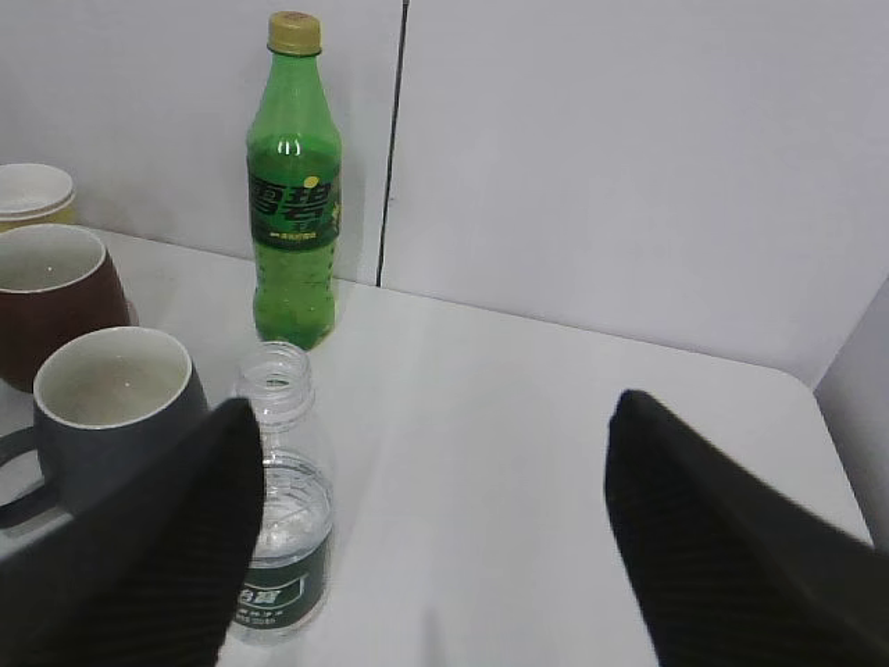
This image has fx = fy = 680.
If the gripper moved right, as seen from its wrist camera, would that carry it toward the handle?

no

If the bottle seen at (295,149) and the handle were packed into a tray keeping their left-to-right order from the photo, which end would the handle go in, right or left?

left

From the camera's view, which way would the black cup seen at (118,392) have to be slid to move it toward the gripper, right or left?

right

With a horizontal ruler's zero at the left edge of the photo, which has the smaller reading, the bottle seen at (295,149) or the black cup?

the black cup

Suppose the wrist-camera picture is spun 180 degrees. Of the black cup or the bottle seen at (295,149), which ends up closer to the image's bottom?

the bottle

